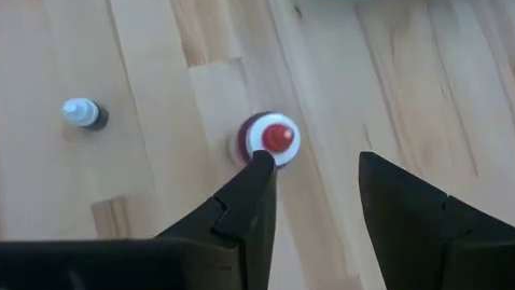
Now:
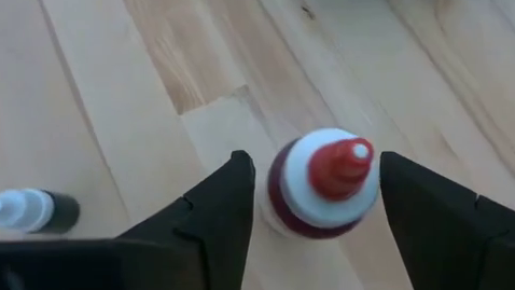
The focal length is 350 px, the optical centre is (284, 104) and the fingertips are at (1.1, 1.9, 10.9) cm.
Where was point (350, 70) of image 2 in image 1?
[317, 64]
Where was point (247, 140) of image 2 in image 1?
[232, 98]
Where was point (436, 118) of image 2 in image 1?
[367, 115]
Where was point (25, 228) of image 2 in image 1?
[83, 123]
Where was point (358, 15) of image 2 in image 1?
[334, 23]
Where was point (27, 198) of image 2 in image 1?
[87, 106]
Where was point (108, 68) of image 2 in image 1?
[141, 17]
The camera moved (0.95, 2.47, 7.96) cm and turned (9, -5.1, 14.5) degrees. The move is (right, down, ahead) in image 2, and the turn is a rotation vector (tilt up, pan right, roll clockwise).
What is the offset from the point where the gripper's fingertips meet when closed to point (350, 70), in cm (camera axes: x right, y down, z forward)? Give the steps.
In image 1: (317, 64)
Lens distortion: small
Corrected for the turn = (317, 64) rotated by (-9, 5.1, -14.5) degrees = (344, 108)
Parallax in y = 108 - 70 = 38 px
Pixels from centre = 108 - 104 = 4 px
Depth = (focal length * move down - pixels from centre * move ahead) / parallax = (350 * 2.47 - 4 * 7.96) / 38 = (864.5 - 31.84) / 38 = 832.66 / 38 = 21.9 cm
Right of the camera = (x - centre x) * depth / focal length = (350 - 284) * 21.9 / 350 = 4.1 cm
Down from the camera = (y - centre y) * depth / focal length = (70 - 104) * 21.9 / 350 = -2.1 cm
Offset = (right, down, depth) - fingertips = (4.1, -2.1, 21.9) - (1.1, 1.9, 10.9) = (3.0, -4.0, 11.0) cm
If I closed now, would that point be between the fingertips? no
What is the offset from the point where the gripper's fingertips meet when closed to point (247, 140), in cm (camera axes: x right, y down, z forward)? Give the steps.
In image 1: (232, 98)
Lens distortion: small
Corrected for the turn = (232, 98) rotated by (-9, 5.1, -14.5) degrees = (270, 162)
Parallax in x = 270 - 247 = 23 px
Pixels from centre = 270 - 284 = -14 px
Depth = (focal length * move right - pixels from centre * move ahead) / parallax = (350 * 0.95 - (-14) * 7.96) / 23 = (332.5 - (-111.44)) / 23 = 443.94 / 23 = 19.3 cm
Right of the camera = (x - centre x) * depth / focal length = (247 - 284) * 19.3 / 350 = -2.0 cm
Down from the camera = (y - centre y) * depth / focal length = (140 - 104) * 19.3 / 350 = 2.0 cm
Offset = (right, down, depth) - fingertips = (-2.0, 2.0, 19.3) - (1.1, 1.9, 10.9) = (-3.1, 0.1, 8.4) cm
If I closed now, would that point be between the fingertips? no
